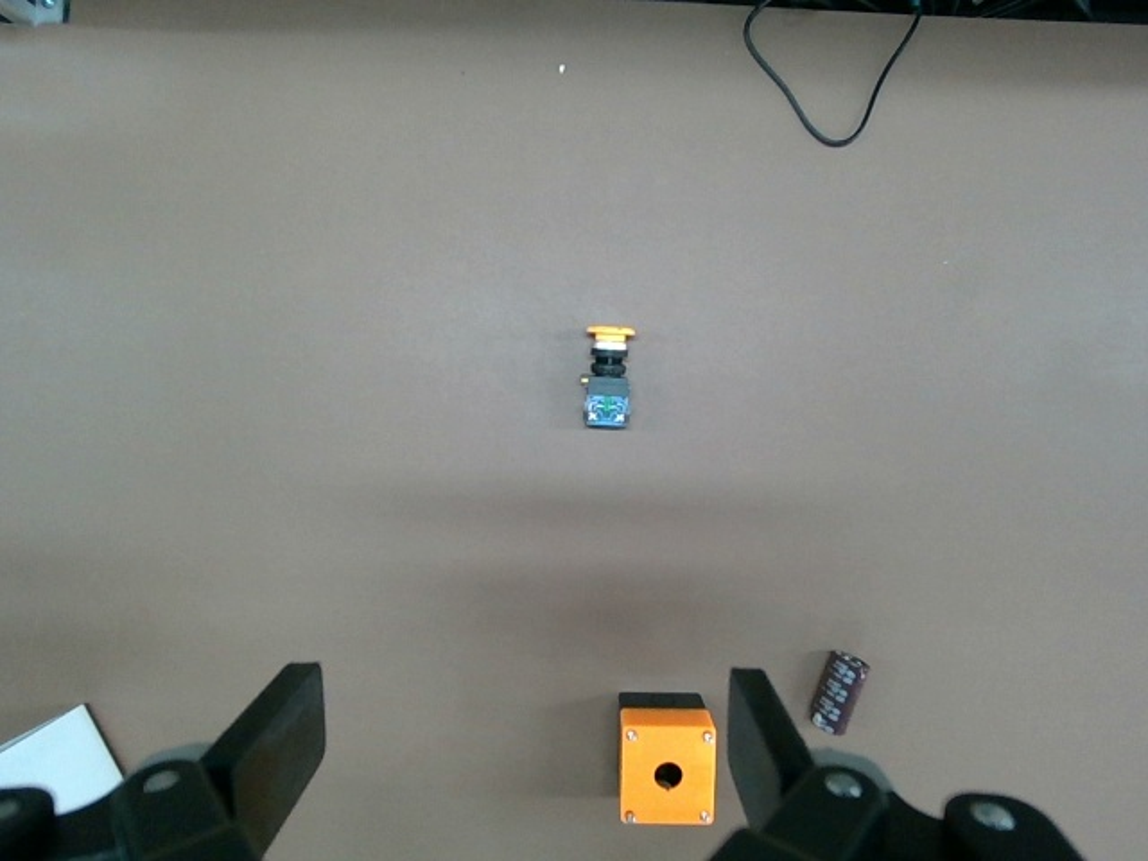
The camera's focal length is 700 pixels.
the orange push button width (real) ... 7.4cm.
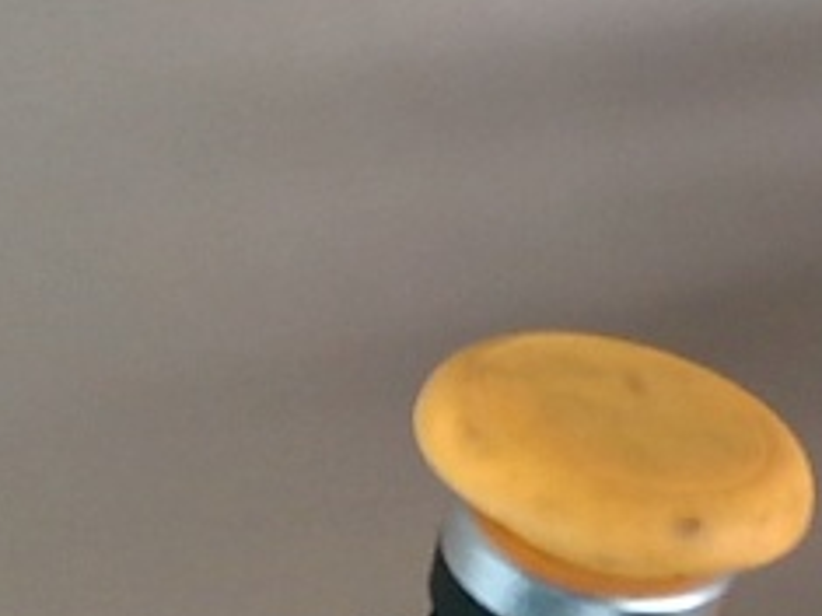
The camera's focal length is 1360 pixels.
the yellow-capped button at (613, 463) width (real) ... 3.6cm.
